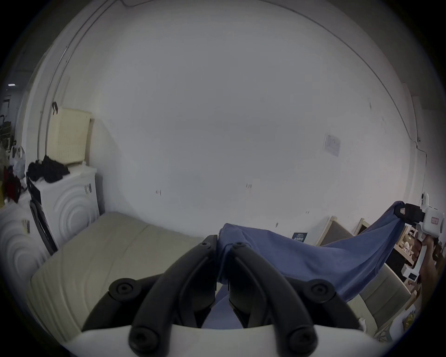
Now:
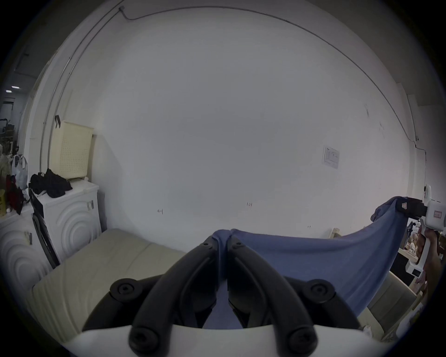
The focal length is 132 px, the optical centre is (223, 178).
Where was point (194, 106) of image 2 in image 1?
[194, 86]
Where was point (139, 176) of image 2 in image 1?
[138, 157]
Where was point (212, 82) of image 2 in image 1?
[213, 63]
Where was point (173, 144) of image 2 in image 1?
[172, 124]
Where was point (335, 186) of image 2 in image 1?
[334, 174]
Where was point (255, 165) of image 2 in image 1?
[255, 146]
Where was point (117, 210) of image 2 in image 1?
[115, 193]
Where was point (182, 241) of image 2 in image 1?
[180, 223]
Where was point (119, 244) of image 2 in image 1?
[117, 227]
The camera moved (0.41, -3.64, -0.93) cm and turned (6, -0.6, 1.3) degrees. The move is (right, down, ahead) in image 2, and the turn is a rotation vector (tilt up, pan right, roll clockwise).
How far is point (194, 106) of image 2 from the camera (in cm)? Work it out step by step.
Match in image 1: (194, 86)
Lens distortion: too large to triangulate
Depth by eye ≈ 83.1 cm
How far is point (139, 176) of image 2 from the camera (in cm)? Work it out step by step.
Match in image 1: (138, 157)
Lens distortion: too large to triangulate
Depth by eye ≈ 88.3 cm
